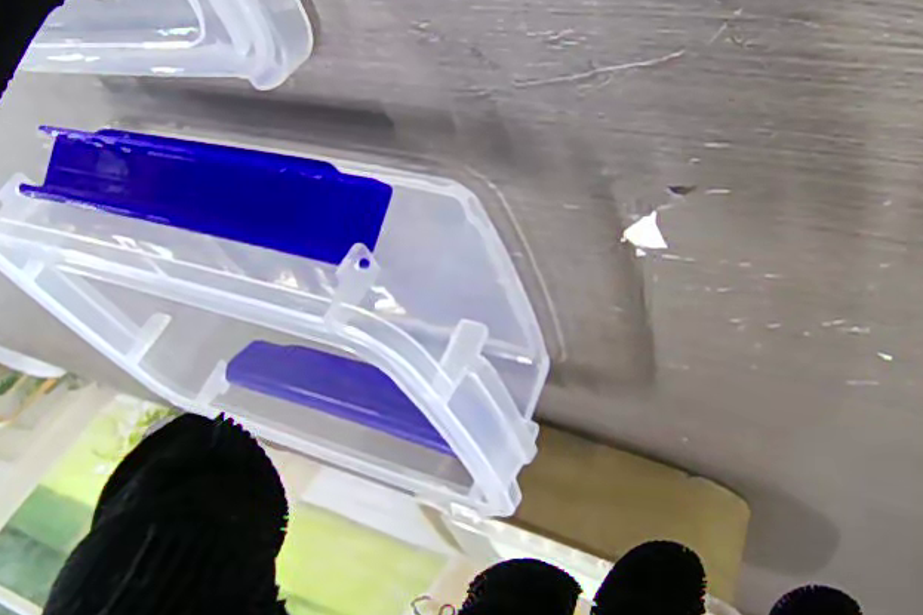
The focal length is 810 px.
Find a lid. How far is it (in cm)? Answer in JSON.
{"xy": [292, 283], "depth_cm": 22.9}
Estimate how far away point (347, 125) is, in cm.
26.1
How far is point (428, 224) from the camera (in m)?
0.290
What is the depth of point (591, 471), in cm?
37.6
